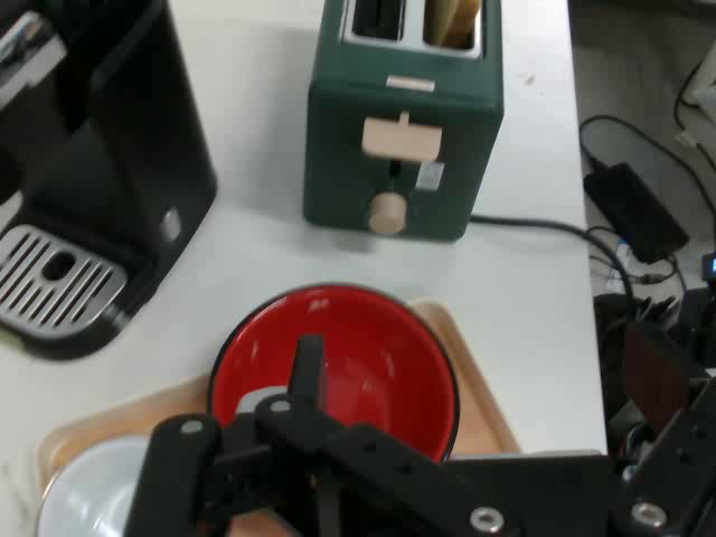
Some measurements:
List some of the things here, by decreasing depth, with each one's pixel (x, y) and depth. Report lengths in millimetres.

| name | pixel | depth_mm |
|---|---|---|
| black power adapter | [631, 208] | 1270 |
| wooden tray | [482, 430] | 480 |
| red bowl | [386, 370] | 473 |
| green toaster | [403, 129] | 426 |
| white bowl | [92, 496] | 410 |
| black coffee machine | [103, 143] | 397 |

